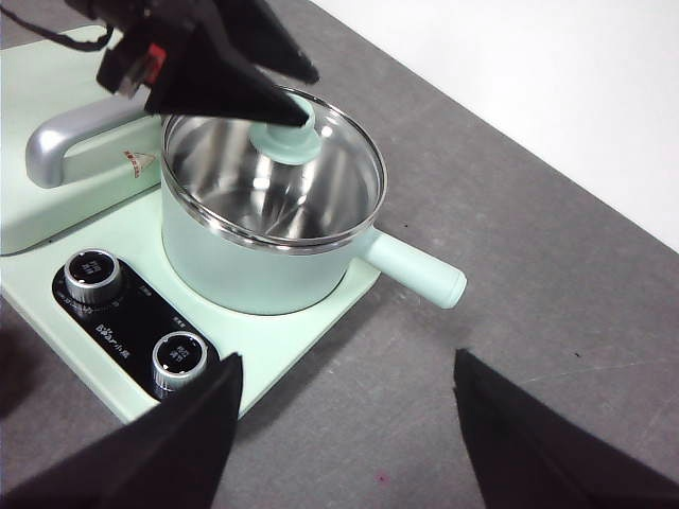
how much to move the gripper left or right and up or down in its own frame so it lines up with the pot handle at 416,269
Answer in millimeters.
To line the gripper up with the pot handle at 416,269 in its own frame, it should move 50 millimeters right and 67 millimeters down.
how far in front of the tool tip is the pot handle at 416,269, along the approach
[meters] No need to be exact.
The pot handle at 416,269 lies ahead of the gripper tips, along the gripper axis, by 0.22 meters.
